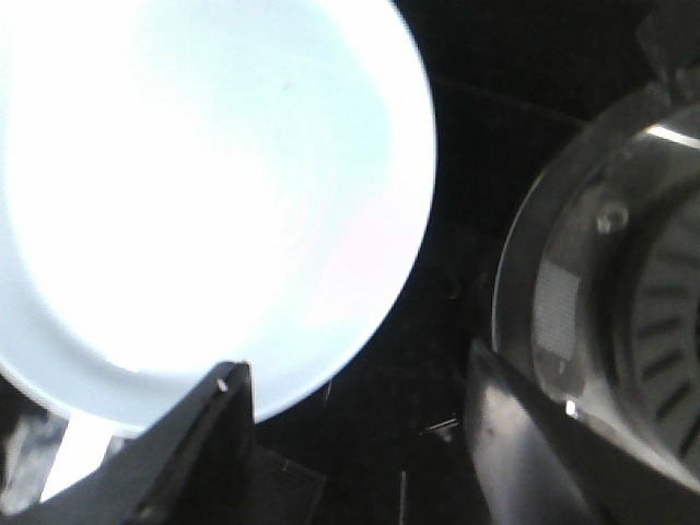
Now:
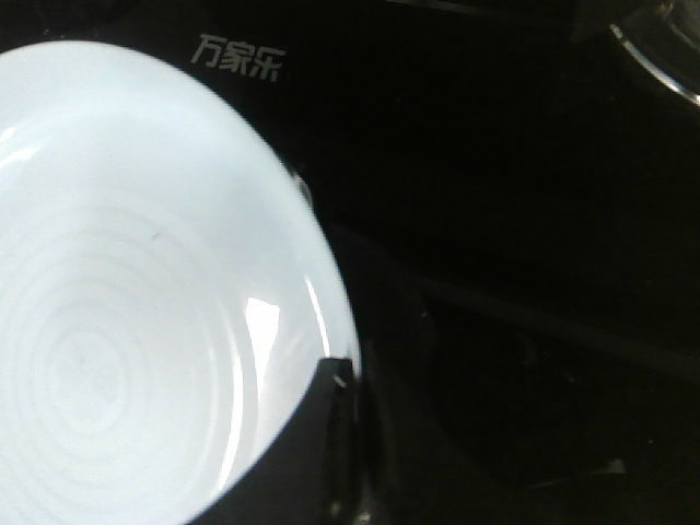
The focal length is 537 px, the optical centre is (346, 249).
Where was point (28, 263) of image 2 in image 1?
out of view
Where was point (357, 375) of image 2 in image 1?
on the gripper
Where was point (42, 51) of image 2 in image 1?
out of view
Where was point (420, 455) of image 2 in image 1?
on the gripper
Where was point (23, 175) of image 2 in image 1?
out of view
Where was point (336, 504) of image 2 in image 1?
on the gripper
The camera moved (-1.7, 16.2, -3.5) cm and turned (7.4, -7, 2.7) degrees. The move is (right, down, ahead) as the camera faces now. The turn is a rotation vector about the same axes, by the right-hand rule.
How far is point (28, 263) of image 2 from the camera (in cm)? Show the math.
Match in image 1: out of view, so can't triangulate
Depth by eye ≈ 15.5 cm
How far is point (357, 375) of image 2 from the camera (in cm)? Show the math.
Match in image 1: it moves with the camera, so can't triangulate
Depth by eye ≈ 10.3 cm
